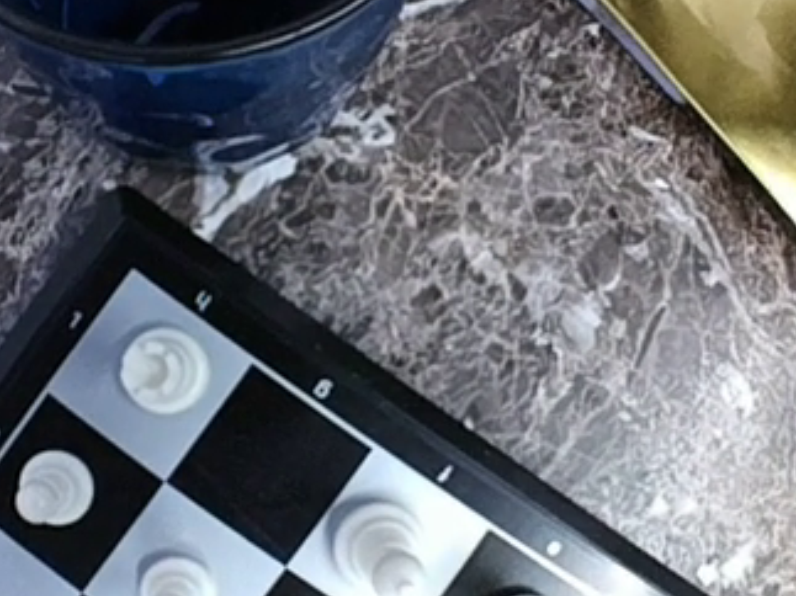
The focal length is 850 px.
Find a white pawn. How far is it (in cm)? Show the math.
Pixel: (380, 533)
Opposite edges: (333, 558), (417, 547)
Size in pixels = √((417 - 333)² + (558 - 547)²) = 85 px
Real size ≈ 1.7 cm
Depth = focal length · real size / size in pixels = 850 · 1.7 / 85 = 17.0 cm
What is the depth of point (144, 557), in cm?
17.0
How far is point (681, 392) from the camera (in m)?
0.20
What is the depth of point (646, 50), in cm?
20.0
